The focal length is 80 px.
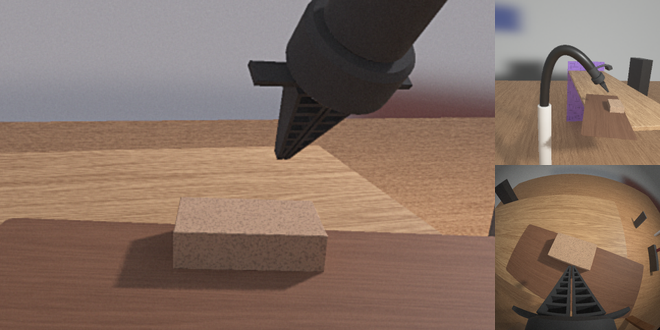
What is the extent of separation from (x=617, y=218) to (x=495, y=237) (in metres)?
0.794

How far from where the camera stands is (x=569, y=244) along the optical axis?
0.252 m

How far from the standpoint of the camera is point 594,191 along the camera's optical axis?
75.96 inches

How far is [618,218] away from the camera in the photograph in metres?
0.357

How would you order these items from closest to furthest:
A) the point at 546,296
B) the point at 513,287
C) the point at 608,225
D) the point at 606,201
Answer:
1. the point at 546,296
2. the point at 608,225
3. the point at 606,201
4. the point at 513,287

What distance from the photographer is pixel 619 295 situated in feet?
0.750

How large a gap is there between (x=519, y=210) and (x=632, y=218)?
238.0cm

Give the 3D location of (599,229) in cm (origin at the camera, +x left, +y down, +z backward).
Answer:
(-9.9, -8.0, -32.5)

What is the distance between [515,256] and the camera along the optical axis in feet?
0.859

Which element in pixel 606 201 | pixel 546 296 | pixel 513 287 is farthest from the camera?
pixel 513 287

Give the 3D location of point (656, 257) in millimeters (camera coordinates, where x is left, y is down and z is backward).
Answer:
(-1750, 252, -1009)

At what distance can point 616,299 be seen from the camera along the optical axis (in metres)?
0.224

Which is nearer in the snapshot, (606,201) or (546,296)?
(546,296)

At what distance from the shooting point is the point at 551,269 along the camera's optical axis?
25.7 centimetres

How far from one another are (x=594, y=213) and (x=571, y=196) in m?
0.203

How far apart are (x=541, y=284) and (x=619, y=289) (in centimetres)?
30.1

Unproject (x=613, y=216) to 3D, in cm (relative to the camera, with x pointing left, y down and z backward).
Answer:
(-20.3, -16.3, -35.9)

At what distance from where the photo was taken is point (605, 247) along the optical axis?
298 millimetres

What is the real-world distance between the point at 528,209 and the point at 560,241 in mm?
347

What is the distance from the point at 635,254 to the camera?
1254mm

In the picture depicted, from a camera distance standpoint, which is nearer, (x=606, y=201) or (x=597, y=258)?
(x=597, y=258)

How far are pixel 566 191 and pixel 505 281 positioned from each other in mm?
2873

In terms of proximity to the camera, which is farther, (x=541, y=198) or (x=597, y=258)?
(x=541, y=198)
